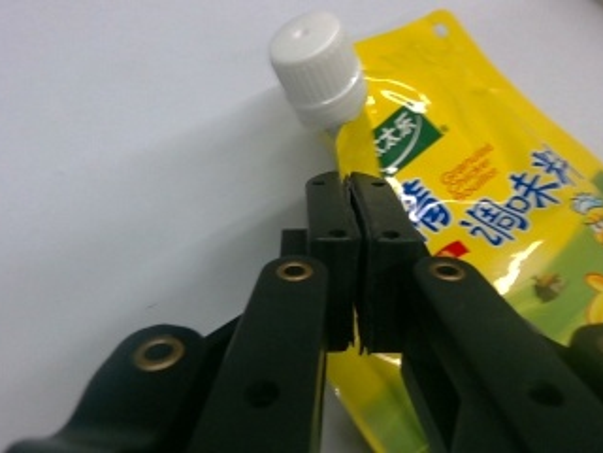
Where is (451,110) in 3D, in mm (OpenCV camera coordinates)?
(59, -46, 159)

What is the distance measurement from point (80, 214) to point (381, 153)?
100mm

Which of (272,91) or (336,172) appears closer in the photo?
(336,172)

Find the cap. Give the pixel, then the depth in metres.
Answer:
[315, 70], 0.101 metres

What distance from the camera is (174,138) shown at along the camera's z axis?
147 mm

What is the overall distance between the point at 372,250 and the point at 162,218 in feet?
0.25

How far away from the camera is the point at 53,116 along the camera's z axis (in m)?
0.14

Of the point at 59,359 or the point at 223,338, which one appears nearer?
the point at 223,338

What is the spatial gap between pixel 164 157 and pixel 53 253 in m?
0.05

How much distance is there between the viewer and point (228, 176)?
144 mm

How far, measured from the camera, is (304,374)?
0.05 meters

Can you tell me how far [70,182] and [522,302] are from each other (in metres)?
0.15

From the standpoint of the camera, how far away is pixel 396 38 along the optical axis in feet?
0.57

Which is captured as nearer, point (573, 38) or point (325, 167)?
point (325, 167)

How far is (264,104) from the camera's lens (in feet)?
0.53

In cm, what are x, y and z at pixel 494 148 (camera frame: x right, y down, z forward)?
(7.4, -3.0, 15.3)

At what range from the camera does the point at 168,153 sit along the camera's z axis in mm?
144

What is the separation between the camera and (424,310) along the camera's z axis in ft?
0.23
